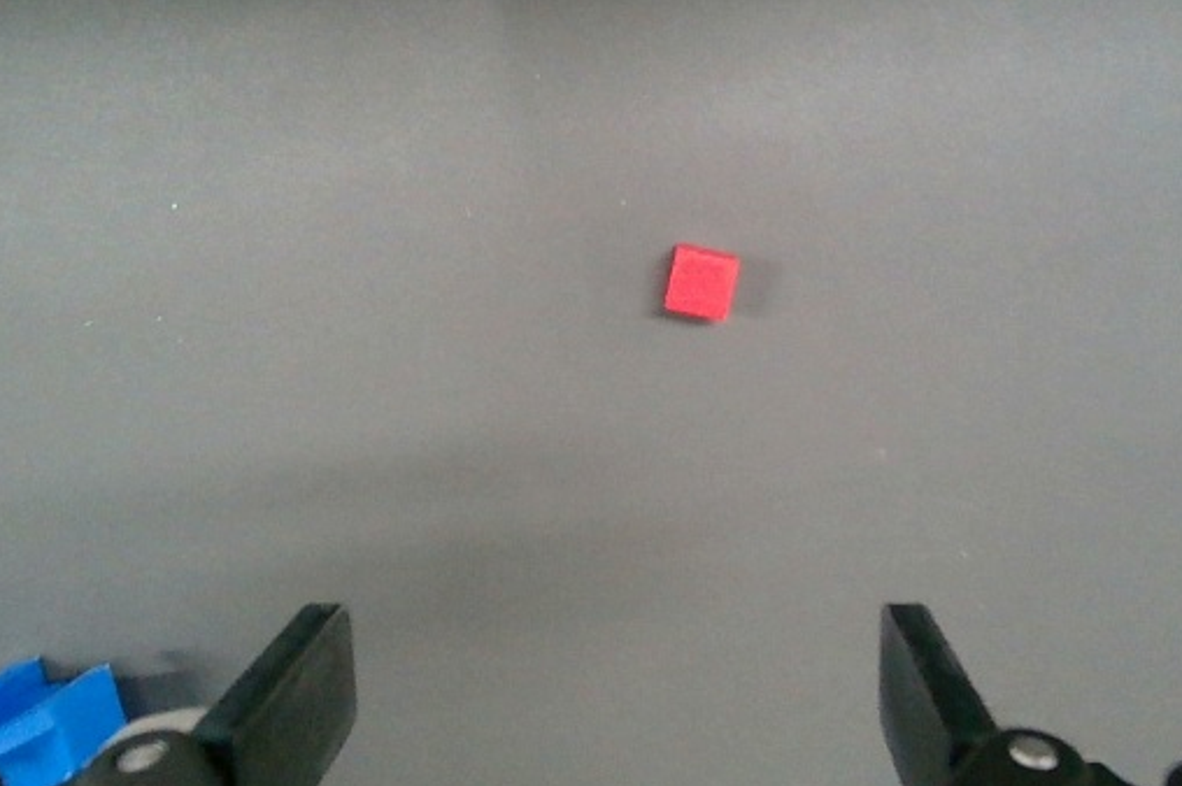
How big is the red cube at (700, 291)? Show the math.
Physical size: about 3.9 cm
Endpoints: (696, 316), (708, 250)
Size in pixels = sqrt((708 - 696)^2 + (316 - 250)^2) = 67 px
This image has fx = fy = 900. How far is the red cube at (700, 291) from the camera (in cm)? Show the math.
Distance = focal length * physical size / size in pixels = 900 * 3.9 / 67 = 52.4 cm
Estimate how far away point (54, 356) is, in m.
0.550
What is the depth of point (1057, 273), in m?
0.540
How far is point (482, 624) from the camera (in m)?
0.572
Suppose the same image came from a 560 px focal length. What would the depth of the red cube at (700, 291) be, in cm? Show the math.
Distance = focal length * physical size / size in pixels = 560 * 3.9 / 67 = 32.6 cm
